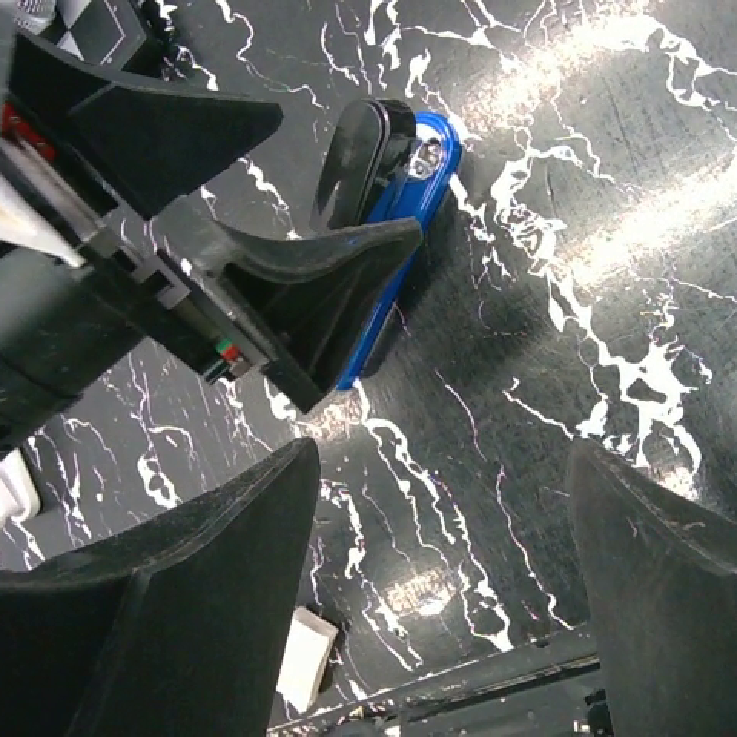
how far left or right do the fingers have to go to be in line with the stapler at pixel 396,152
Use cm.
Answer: Measured sideways from the fingers, the position of the stapler at pixel 396,152 is 2.1 centimetres left.
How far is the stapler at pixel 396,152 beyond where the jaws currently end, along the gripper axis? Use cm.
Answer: The fingertips would draw level with the stapler at pixel 396,152 after a forward move of 16.2 centimetres.
